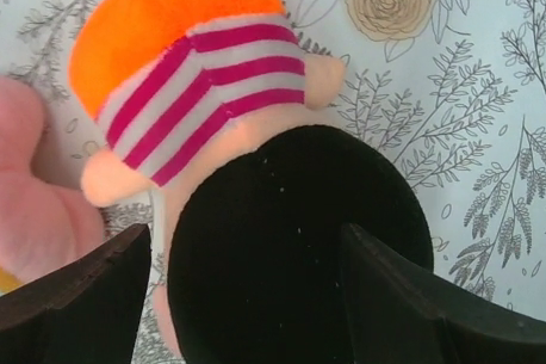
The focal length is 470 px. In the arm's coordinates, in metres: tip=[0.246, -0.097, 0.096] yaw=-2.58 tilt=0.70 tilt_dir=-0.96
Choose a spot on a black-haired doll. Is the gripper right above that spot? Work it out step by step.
Black-haired doll: at (223, 88)
Going straight down, the gripper lands at: (244, 233)
Gap right in the image ≈ -0.008 m
Gap up in the image ≈ 0.046 m
Image right, in the arm's axes = (cos(yaw), sin(yaw)) = (cos(-2.58), sin(-2.58)) = (-0.846, -0.533)
Image up, in the arm's axes = (-sin(yaw), cos(yaw)) = (0.533, -0.846)
Move = gap right × image right + gap up × image up = -0.008 × (-0.846, -0.533) + 0.046 × (0.533, -0.846) = (0.031, -0.035) m
New position = tip + move = (0.246, -0.097) + (0.031, -0.035) = (0.277, -0.132) m
Distance to move = √(0.031² + (-0.035)²) = 0.047 m
Lined up (within 0.02 m)? 0.047 ≥ 0.02, so no
